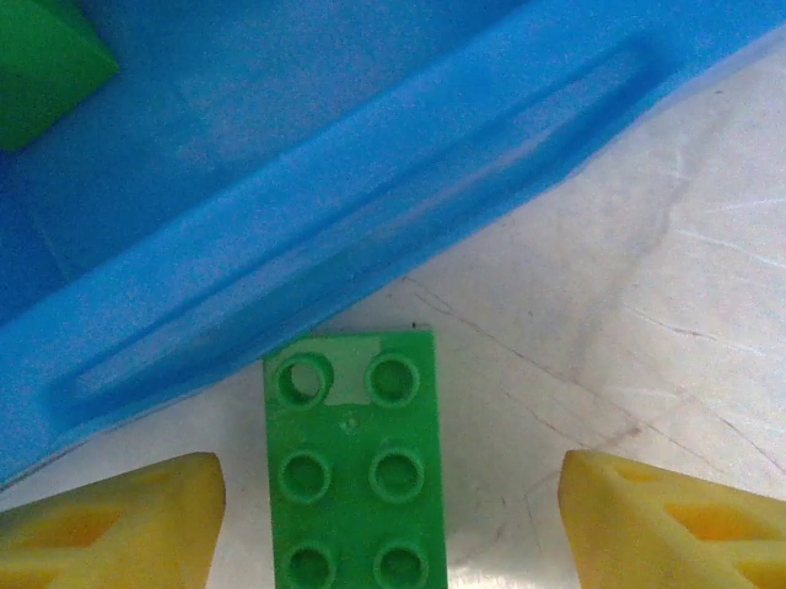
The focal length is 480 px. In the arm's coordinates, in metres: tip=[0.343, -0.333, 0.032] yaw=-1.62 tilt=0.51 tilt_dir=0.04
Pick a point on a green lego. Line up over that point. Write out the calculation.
Green lego: at (350, 399)
Spot straight below the gripper: (390, 478)
Gap right in the picture ≈ -0.007 m
Gap up in the picture ≈ 0.017 m
Picture right, in the arm's axes = (cos(yaw), sin(yaw)) = (cos(-1.62), sin(-1.62)) = (-0.049, -0.999)
Picture up, in the arm's axes = (-sin(yaw), cos(yaw)) = (0.999, -0.049)
Move = gap right · picture right + gap up · picture up = -0.007 · (-0.049, -0.999) + 0.017 · (0.999, -0.049) = (0.017, 0.006) m
New position = tip + move = (0.343, -0.333) + (0.017, 0.006) = (0.360, -0.327) m
Distance to move = √(0.017² + 0.006²) = 0.018 m
Already lined up (within 0.02 m)? 0.018 < 0.02, so yes
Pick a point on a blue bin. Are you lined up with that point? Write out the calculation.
Blue bin: at (211, 183)
Spot straight below the gripper: (390, 478)
Gap right in the picture ≈ -0.039 m
Gap up in the picture ≈ 0.061 m
Picture right, in the arm's axes = (cos(yaw), sin(yaw)) = (cos(-1.62), sin(-1.62)) = (-0.049, -0.999)
Picture up, in the arm's axes = (-sin(yaw), cos(yaw)) = (0.999, -0.049)
Move = gap right · picture right + gap up · picture up = -0.039 · (-0.049, -0.999) + 0.061 · (0.999, -0.049) = (0.063, 0.036) m
New position = tip + move = (0.343, -0.333) + (0.063, 0.036) = (0.406, -0.297) m
Distance to move = √(0.063² + 0.036²) = 0.073 m
Lined up (within 0.02 m)? 0.073 ≥ 0.02, so no
